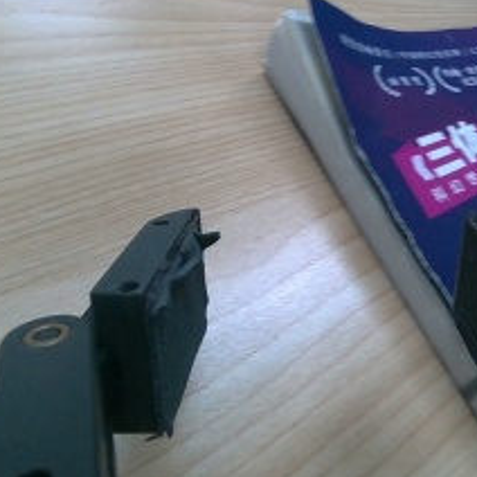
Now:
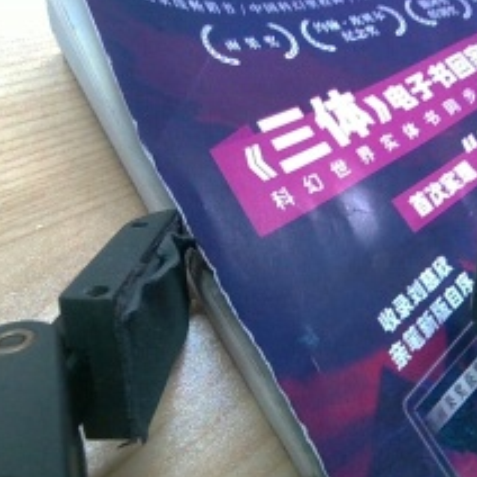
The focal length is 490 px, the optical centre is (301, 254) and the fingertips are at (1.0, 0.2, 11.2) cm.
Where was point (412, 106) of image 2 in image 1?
out of view
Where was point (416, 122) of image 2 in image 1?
out of view
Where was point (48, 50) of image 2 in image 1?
[255, 69]
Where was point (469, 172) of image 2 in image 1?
out of view
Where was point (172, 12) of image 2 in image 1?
[356, 53]
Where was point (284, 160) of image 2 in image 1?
[437, 168]
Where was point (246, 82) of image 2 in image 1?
[405, 109]
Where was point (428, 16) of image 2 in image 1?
out of view
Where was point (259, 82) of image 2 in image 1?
[413, 110]
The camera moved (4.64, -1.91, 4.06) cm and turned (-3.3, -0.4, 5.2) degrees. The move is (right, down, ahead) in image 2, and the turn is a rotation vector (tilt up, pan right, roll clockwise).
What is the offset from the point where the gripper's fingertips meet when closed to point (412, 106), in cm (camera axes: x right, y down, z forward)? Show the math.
Same point in image 1: out of view, so can't triangulate
Estimated depth ≈ 14.2 cm
Right of the camera = (x − centre x) × depth ÷ focal length = (412 − 301) × 14.2 ÷ 490 = 3.2 cm
Down from the camera = (y − centre y) × depth ÷ focal length = (106 − 254) × 14.2 ÷ 490 = -4.3 cm
Offset = (right, down, depth) − fingertips = (3.2, -4.3, 14.2) − (1.0, 0.2, 11.2) = (2.2, -4.5, 3.0) cm
Between the fingers? no
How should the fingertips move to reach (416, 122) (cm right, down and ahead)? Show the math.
Same point in image 1: out of view, so can't triangulate
Estimated depth ≈ 13.9 cm
Right of the camera = (x − centre x) × depth ÷ focal length = (416 − 301) × 13.9 ÷ 490 = 3.3 cm
Down from the camera = (y − centre y) × depth ÷ focal length = (122 − 254) × 13.9 ÷ 490 = -3.7 cm
Offset = (right, down, depth) − fingertips = (3.3, -3.7, 13.9) − (1.0, 0.2, 11.2) = (2.3, -3.9, 2.7) cm
Between the fingers? no
